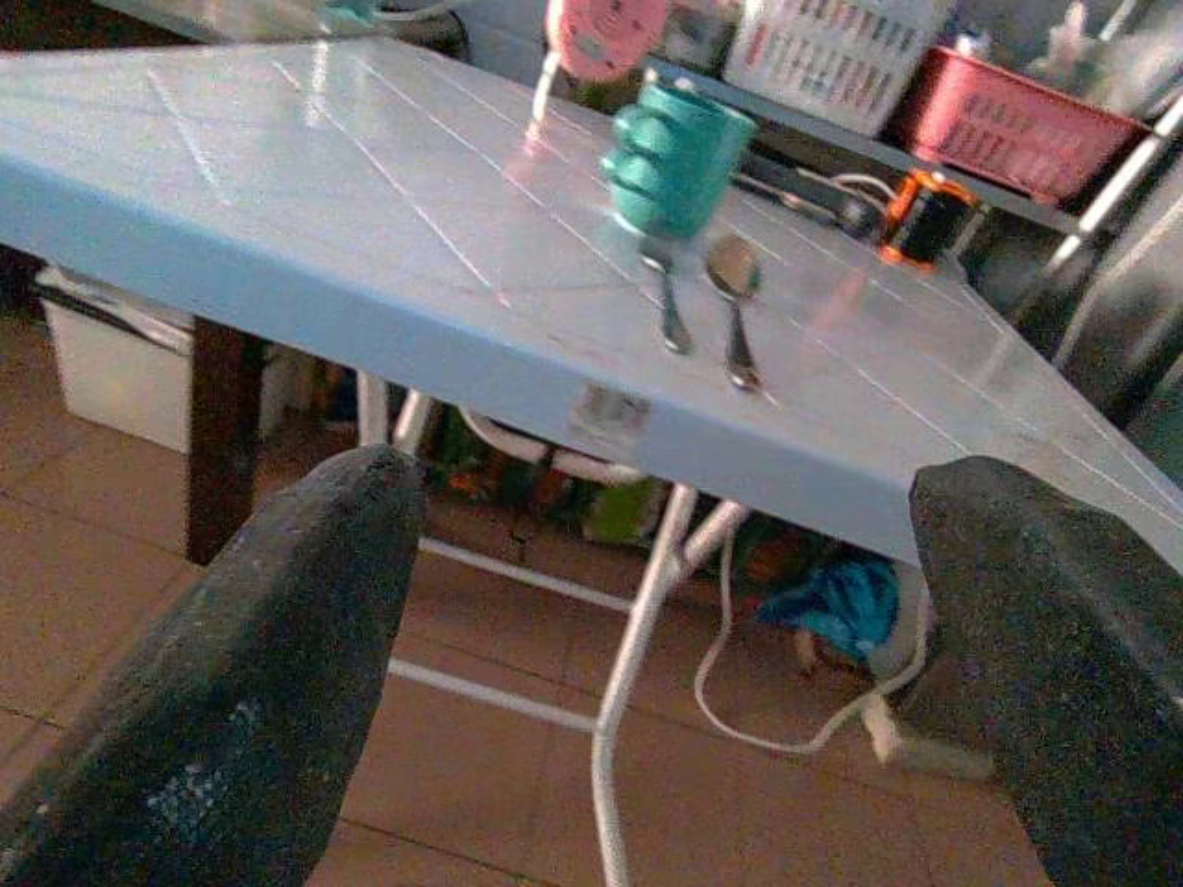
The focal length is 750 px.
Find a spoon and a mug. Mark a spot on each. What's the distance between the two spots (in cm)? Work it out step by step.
Spoon: pixel (732, 267), depth ≈ 48.9 cm
Mug: pixel (684, 139), depth ≈ 48.8 cm
Difference across the image ≈ 8.9 cm
Depth difference = 48.9 - 48.8 = 0.1 cm
Distance = √(difference across the image² + depth difference²) = √(8.9² + 0.1²) = 8.9 cm
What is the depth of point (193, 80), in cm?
49.9
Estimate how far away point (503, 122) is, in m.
0.72
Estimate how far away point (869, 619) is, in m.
1.21
